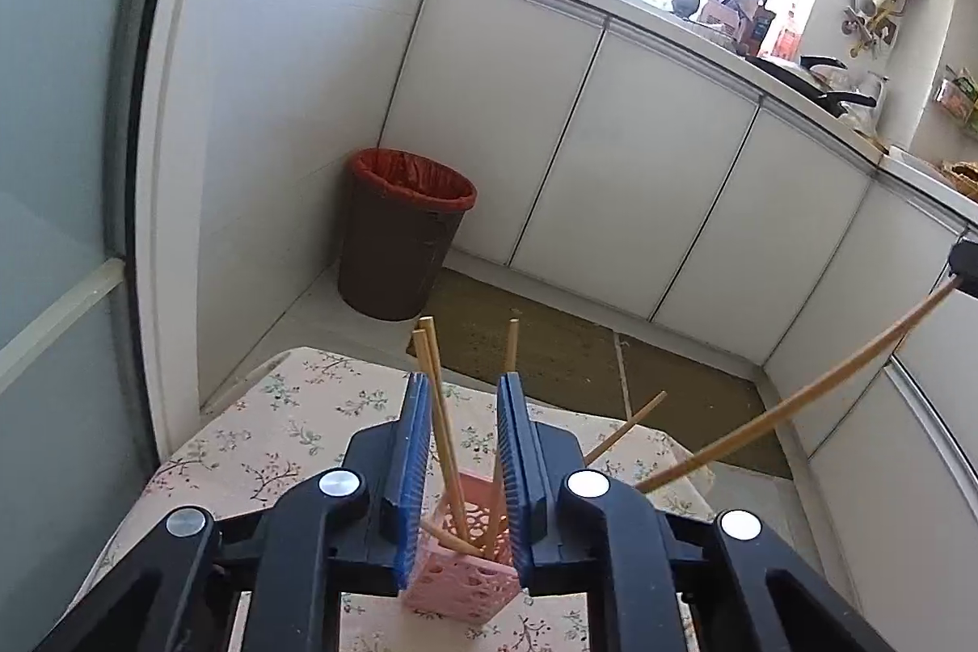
The brown bin at 406,211 — how wide is it in reality in cm?
21.3
What's the real length of the brown bin at 406,211, longest dimension in cm?
36.8
I want to know how far the pink perforated holder at 460,586 is from the camera. In cm, please.
28.8
